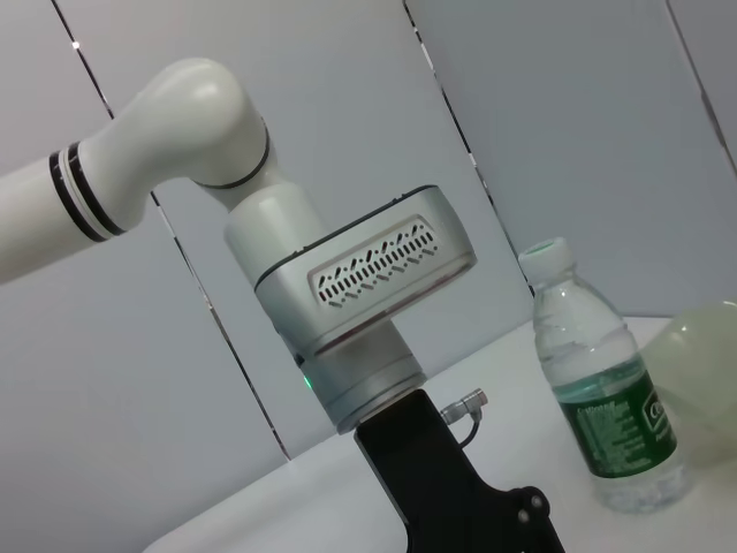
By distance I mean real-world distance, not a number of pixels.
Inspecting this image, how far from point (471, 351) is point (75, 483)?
0.514 metres

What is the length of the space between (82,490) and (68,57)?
19.57 inches

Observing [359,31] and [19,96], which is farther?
[359,31]

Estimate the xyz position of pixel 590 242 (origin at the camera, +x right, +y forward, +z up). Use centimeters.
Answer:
(24.9, 81.6, 4.2)

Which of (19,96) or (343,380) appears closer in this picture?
(343,380)

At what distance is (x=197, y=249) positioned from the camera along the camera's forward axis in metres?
0.847

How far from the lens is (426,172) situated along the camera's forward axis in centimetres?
94.2

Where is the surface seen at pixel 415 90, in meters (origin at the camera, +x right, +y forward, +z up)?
(0.052, 0.941, 0.253)

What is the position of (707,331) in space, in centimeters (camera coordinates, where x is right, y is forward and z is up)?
(26.3, 55.8, -4.2)

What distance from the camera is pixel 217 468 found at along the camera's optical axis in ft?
2.797

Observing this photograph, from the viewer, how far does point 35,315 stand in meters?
0.792

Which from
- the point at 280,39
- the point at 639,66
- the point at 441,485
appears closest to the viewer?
the point at 441,485

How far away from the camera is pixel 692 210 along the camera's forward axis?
656 mm

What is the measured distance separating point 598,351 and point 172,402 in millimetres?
569

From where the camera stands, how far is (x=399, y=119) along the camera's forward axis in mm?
932

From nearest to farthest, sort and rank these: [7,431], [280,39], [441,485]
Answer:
[441,485] < [7,431] < [280,39]

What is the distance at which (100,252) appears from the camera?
81.4cm

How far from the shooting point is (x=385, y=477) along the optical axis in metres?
0.351

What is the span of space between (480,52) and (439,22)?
0.086 meters

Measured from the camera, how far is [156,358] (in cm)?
83.3

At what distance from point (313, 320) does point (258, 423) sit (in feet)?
1.881

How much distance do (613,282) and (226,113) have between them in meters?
0.576

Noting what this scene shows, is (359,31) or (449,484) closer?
(449,484)
